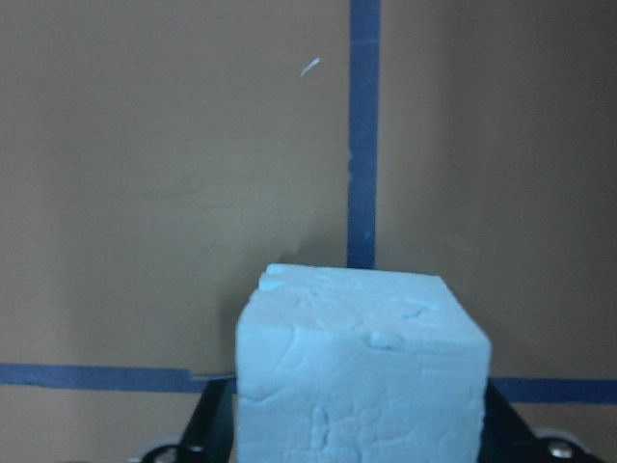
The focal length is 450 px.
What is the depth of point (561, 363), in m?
0.162
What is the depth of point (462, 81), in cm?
14.7
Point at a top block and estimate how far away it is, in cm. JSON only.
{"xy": [362, 364], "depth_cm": 10.3}
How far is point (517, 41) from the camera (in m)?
0.144
